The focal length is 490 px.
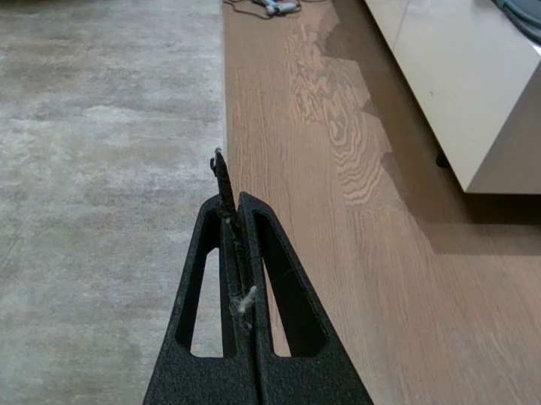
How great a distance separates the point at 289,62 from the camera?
1599mm

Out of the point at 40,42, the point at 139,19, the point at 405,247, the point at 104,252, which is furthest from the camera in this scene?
the point at 139,19

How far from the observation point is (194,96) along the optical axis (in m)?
1.395

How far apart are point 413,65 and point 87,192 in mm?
888

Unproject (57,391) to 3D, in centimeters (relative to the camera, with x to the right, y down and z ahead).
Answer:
(-34.8, 31.1, 73.3)

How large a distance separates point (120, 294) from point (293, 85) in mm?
875

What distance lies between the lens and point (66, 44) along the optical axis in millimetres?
1527

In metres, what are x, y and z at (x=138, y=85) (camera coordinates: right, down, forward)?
(-0.388, -0.342, 1.402)

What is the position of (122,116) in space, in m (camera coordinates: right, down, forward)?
(-0.403, -0.232, 1.287)

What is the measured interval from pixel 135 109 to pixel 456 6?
798 mm

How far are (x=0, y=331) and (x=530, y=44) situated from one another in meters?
1.023

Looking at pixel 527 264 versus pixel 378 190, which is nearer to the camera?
pixel 527 264

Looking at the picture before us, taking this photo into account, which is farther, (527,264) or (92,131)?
(92,131)

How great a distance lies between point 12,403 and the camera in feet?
2.327

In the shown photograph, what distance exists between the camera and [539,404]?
855 mm

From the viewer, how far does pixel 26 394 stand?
0.722 metres

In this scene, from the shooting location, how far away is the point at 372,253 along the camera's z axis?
1.050 meters

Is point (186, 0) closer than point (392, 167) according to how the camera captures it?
No

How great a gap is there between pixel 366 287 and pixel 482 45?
0.512 metres

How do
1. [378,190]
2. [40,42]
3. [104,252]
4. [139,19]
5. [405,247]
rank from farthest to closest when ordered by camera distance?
1. [139,19]
2. [40,42]
3. [378,190]
4. [405,247]
5. [104,252]

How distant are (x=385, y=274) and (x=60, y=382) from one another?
2.135 feet

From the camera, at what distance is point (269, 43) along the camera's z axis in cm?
167.6

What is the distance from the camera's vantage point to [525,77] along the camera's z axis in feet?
2.898
